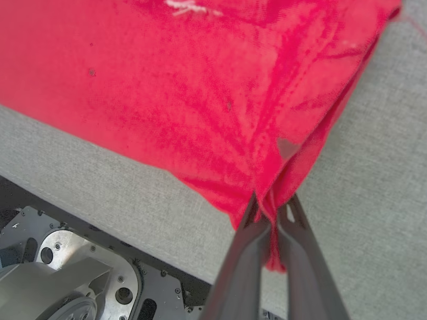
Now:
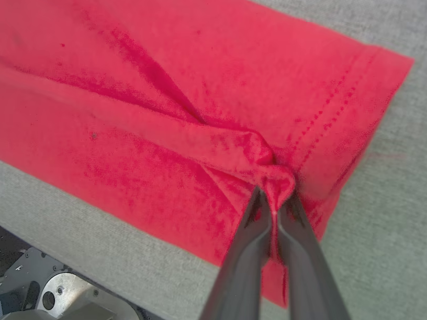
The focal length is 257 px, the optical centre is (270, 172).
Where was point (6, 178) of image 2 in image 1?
[18, 134]
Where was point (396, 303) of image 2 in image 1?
[357, 243]
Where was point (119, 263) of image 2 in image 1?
[127, 210]
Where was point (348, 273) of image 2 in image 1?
[321, 219]
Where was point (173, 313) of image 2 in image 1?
[175, 253]
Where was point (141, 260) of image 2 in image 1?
[147, 208]
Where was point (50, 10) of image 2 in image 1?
out of view
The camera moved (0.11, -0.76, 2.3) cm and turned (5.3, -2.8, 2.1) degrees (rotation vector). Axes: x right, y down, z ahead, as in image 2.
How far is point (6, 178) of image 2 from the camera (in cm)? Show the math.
Match in image 1: (18, 134)
Lens distortion: too large to triangulate
Depth by eye ≈ 14.5 cm
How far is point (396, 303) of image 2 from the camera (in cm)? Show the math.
Match in image 1: (357, 243)
Lens distortion: small
Without the rotation = (357, 243) rotated by (-5.3, 2.8, -2.1) degrees = (377, 267)
Parallax in y = 267 - 303 = -36 px
Pixels from centre = 267 - 172 = 95 px
Depth = (focal length × move down - pixels from centre × move ahead) / parallax = (257 × (-0.76) - 95 × 2.3) / (-36) = (-195.32 - 218.5) / (-36) = -413.82 / (-36) = 11.5 cm
